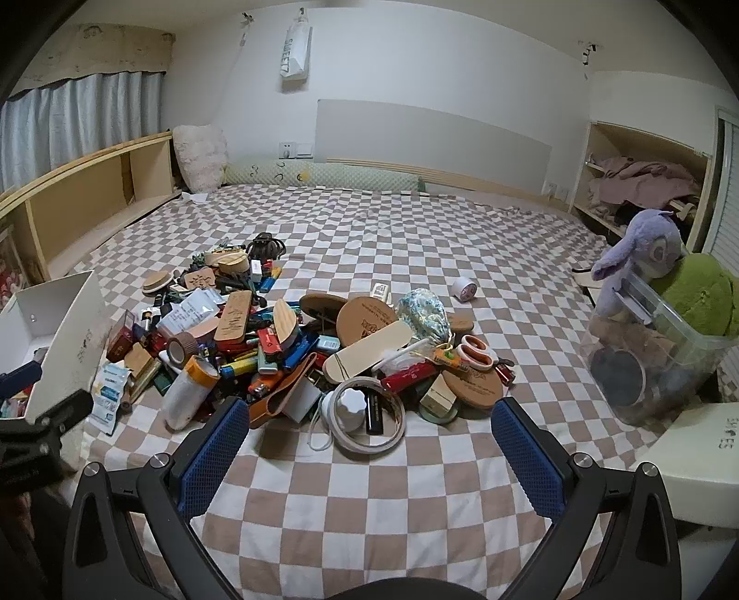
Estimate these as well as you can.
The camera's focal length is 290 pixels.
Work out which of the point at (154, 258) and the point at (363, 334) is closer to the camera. The point at (363, 334)
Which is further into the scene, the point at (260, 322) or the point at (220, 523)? The point at (260, 322)
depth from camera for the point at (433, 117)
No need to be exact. Approximately 104 cm
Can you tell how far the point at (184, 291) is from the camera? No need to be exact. Approximately 44 cm
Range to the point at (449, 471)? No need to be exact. Approximately 27 cm
